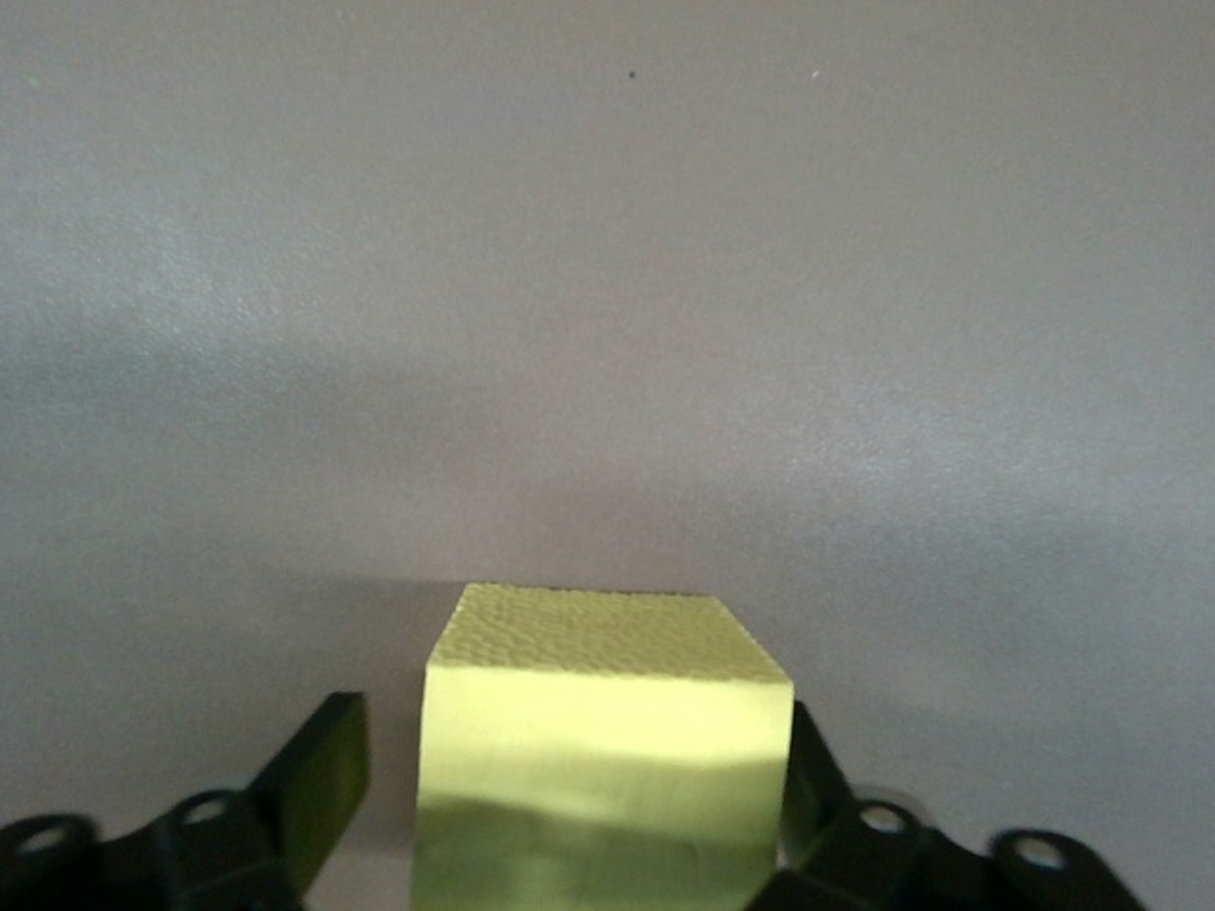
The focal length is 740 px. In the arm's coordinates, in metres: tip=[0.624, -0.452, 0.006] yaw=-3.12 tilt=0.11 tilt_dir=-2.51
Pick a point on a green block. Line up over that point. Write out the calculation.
Green block: at (604, 731)
Going straight down, the gripper lands at: (567, 741)
Gap right in the image ≈ 0.005 m
Gap up in the image ≈ 0.022 m
Image right, in the arm's axes = (cos(yaw), sin(yaw)) = (cos(-3.12), sin(-3.12)) = (-1.000, -0.022)
Image up, in the arm's axes = (-sin(yaw), cos(yaw)) = (0.022, -1.000)
Move = gap right × image right + gap up × image up = 0.005 × (-1.000, -0.022) + 0.022 × (0.022, -1.000) = (-0.005, -0.022) m
New position = tip + move = (0.624, -0.452) + (-0.005, -0.022) = (0.619, -0.474) m
Length of the move = √((-0.005)² + (-0.022)²) = 0.023 m
Lined up to begin with (within 0.02 m)? 0.023 ≥ 0.02, so no
